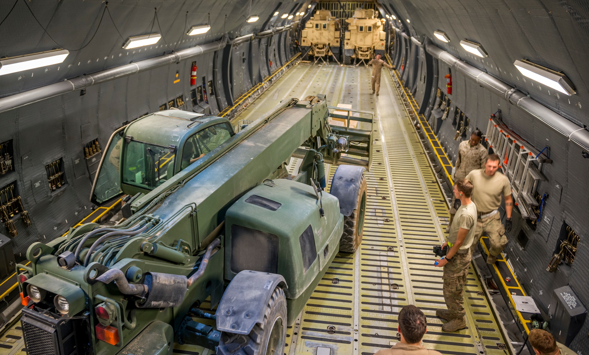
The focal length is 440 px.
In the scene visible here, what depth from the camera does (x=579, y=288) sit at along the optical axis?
4.84 m

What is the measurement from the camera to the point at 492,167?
5977 millimetres

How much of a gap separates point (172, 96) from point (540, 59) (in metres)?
9.14

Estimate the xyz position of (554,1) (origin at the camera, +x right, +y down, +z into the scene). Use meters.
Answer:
(2.28, -1.55, 3.90)

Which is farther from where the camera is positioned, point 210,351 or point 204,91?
point 204,91

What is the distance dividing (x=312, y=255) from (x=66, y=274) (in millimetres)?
2428

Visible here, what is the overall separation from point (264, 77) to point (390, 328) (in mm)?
17142

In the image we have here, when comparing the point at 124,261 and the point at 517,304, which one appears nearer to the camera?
the point at 124,261

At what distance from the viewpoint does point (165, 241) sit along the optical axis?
378 centimetres

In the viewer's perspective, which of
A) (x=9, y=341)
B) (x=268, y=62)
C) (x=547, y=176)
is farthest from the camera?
(x=268, y=62)

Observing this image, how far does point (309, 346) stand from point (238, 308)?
1.76 meters

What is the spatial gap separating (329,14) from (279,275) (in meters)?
26.0

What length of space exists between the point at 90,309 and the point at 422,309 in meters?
4.19

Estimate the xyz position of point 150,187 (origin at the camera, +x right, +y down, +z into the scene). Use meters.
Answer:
(-1.83, 0.13, 5.62)

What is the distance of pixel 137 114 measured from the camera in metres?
10.2

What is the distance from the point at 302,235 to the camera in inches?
180

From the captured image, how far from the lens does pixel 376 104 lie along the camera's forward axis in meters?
16.6

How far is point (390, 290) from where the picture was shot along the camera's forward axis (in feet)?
20.4

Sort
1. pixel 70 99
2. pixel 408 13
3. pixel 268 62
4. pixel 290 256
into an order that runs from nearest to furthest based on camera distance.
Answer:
1. pixel 290 256
2. pixel 70 99
3. pixel 408 13
4. pixel 268 62

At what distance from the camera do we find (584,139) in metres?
4.61

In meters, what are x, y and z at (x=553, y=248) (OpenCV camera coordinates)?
(3.28, 0.90, 5.62)

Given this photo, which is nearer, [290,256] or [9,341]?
[290,256]

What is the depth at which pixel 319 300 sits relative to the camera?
5957 mm
